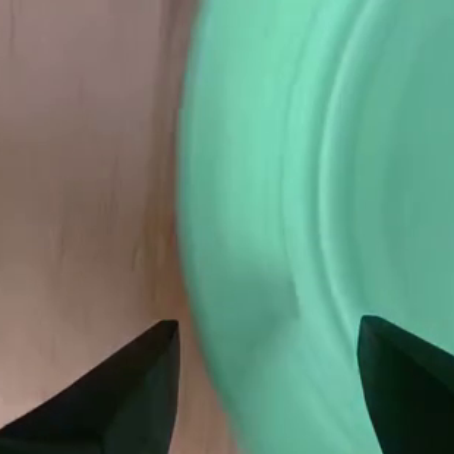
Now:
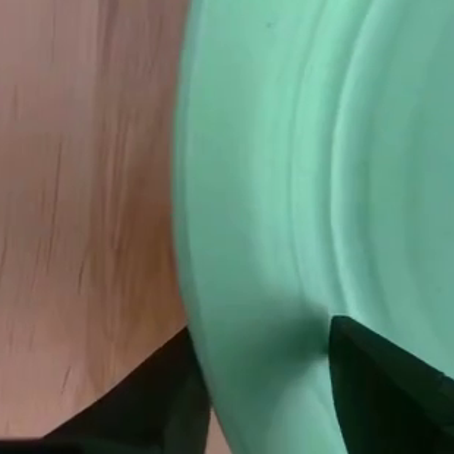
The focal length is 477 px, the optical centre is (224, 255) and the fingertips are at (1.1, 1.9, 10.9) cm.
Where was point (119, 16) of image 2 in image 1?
[180, 20]
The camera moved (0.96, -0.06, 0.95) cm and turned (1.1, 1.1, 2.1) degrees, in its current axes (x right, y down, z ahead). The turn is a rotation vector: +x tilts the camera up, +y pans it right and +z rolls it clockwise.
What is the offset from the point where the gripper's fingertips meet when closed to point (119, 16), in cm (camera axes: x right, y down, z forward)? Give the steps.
In image 1: (180, 20)
Lens distortion: small
Without the rotation = (180, 20) rotated by (-1.1, -1.1, -2.1) degrees = (163, 33)
Parallax in x = 163 - 119 = 44 px
Pixels from centre = 163 - 224 = -61 px
Depth = (focal length * move right - pixels from centre * move ahead) / parallax = (477 * 0.96 - (-61) * 0.95) / 44 = (457.92 - (-57.95)) / 44 = 515.87 / 44 = 11.7 cm
Right of the camera = (x - centre x) * depth / focal length = (119 - 224) * 11.7 / 477 = -2.6 cm
Down from the camera = (y - centre y) * depth / focal length = (16 - 255) * 11.7 / 477 = -5.9 cm
From the fingertips = (right, down, depth) - fingertips = (-2.6, -5.9, 11.7) - (1.1, 1.9, 10.9) = (-3.7, -7.8, 0.8) cm
Is that point where the fingertips would close? no
